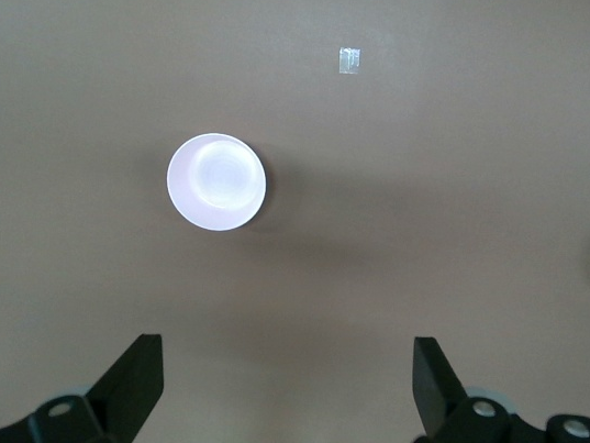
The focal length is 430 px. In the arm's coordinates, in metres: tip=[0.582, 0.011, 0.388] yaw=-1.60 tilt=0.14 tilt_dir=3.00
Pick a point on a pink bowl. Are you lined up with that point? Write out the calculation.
Pink bowl: at (216, 183)
Going straight down, the gripper lands at: (313, 160)
Error right in the picture ≈ -0.126 m
Error up in the picture ≈ -0.027 m
Picture right, in the arm's axes = (cos(yaw), sin(yaw)) = (cos(-1.60), sin(-1.60)) = (-0.029, -1.000)
Picture up, in the arm's axes = (-sin(yaw), cos(yaw)) = (1.000, -0.029)
Move = error right · picture right + error up · picture up = -0.126 · (-0.029, -1.000) + (-0.027) · (1.000, -0.029) = (-0.023, 0.127) m
New position = tip + move = (0.582, 0.011) + (-0.023, 0.127) = (0.559, 0.138) m
Distance to move = √((-0.023)² + 0.127²) = 0.129 m
Lined up (within 0.02 m)? 0.129 ≥ 0.02, so no
